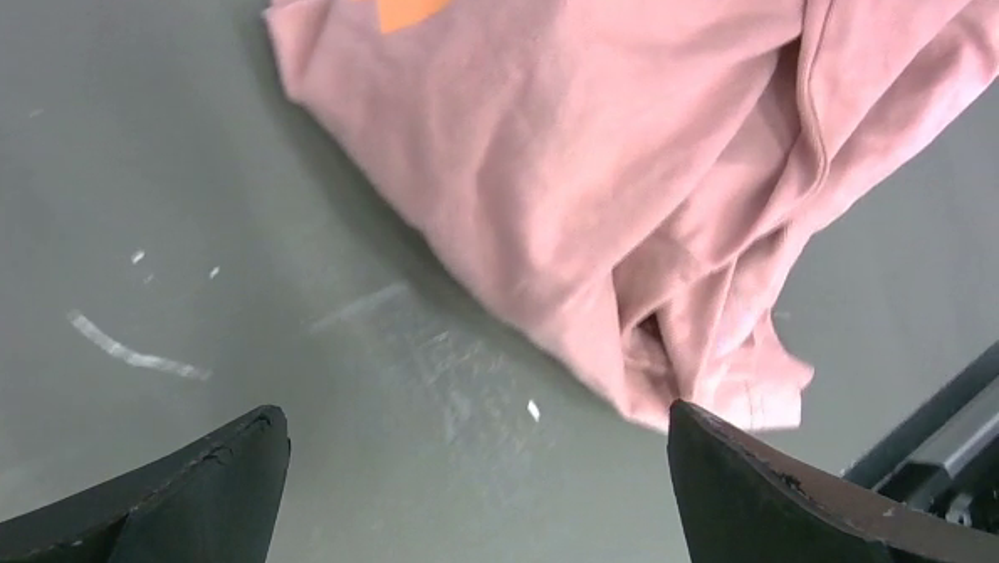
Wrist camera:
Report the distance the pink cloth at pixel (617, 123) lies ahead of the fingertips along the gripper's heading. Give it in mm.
80 mm
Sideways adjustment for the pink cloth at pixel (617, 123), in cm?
right: 3.9 cm
